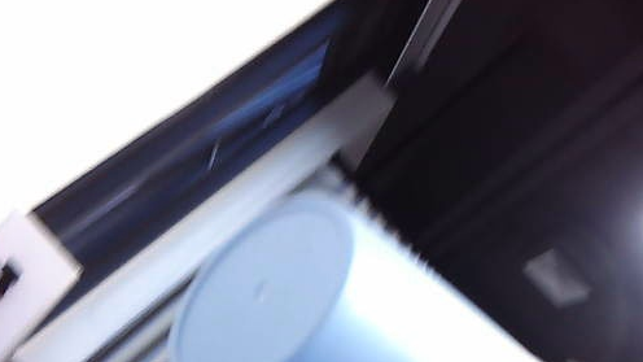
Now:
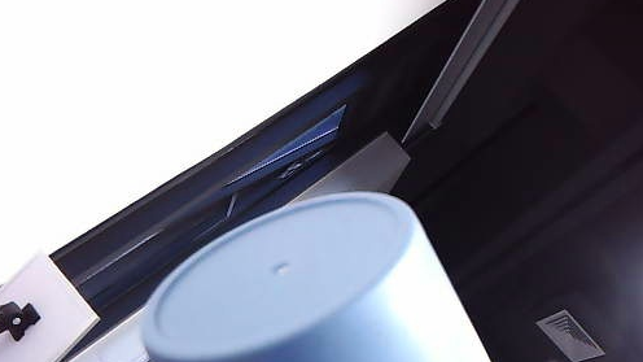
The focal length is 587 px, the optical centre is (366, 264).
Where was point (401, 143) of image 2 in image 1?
[385, 84]
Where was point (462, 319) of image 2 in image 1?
moved
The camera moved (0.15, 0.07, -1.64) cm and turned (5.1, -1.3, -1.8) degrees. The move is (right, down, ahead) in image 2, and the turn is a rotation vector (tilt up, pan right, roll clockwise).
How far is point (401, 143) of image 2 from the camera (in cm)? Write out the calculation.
Match in image 1: (385, 84)
Lens distortion: small
With the camera's turn undone = (385, 84) rotated by (-5.1, 1.3, 1.8) degrees = (402, 140)
Shift in y = 140 - 143 = -3 px, too small to triangulate
Estimated depth ≈ 322.3 cm
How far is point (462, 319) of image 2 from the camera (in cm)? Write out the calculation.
Match in image 1: it moved, so can't triangulate
Estimated depth ≈ 11.0 cm
